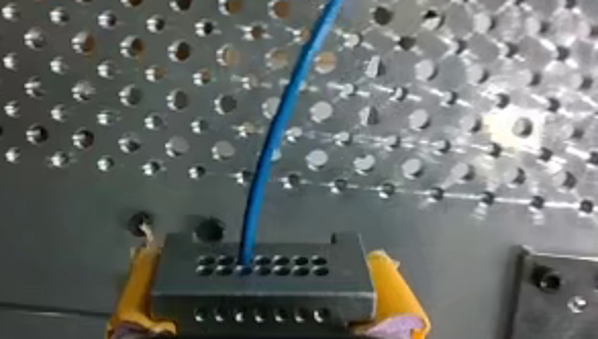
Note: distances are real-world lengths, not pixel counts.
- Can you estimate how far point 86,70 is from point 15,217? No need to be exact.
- 7 centimetres
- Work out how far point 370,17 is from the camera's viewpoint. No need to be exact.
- 25 centimetres
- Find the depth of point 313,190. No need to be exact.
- 26 centimetres
